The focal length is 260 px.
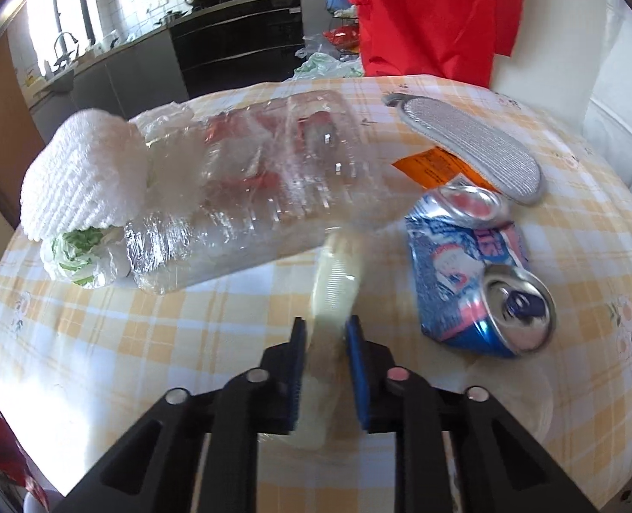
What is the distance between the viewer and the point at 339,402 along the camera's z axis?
0.364 feet

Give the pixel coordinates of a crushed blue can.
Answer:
(475,278)

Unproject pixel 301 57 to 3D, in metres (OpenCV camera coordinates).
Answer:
(-0.081, -0.982, 1.029)

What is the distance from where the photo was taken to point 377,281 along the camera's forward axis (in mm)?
147

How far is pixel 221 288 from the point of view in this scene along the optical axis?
153 millimetres

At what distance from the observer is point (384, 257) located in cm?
15.6

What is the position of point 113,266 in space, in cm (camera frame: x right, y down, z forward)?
(-14.2, 0.6, 14.5)

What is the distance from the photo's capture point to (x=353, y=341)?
0.322 feet

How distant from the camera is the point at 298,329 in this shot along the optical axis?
109 millimetres

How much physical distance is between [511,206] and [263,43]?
6.003 ft

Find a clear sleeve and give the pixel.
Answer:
[336,278]

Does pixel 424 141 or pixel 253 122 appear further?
pixel 424 141

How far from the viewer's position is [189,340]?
0.443 feet

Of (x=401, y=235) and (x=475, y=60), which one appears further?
(x=475, y=60)

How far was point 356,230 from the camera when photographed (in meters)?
0.15

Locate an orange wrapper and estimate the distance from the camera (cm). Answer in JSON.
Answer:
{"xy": [428, 164], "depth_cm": 18.7}

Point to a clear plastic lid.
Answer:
(518,393)

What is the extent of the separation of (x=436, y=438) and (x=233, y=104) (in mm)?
429

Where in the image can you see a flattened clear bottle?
[257,192]

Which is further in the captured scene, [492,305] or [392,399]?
[492,305]

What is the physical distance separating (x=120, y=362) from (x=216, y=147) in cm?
15.2

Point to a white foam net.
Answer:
(85, 175)

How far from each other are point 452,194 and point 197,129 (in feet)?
0.58
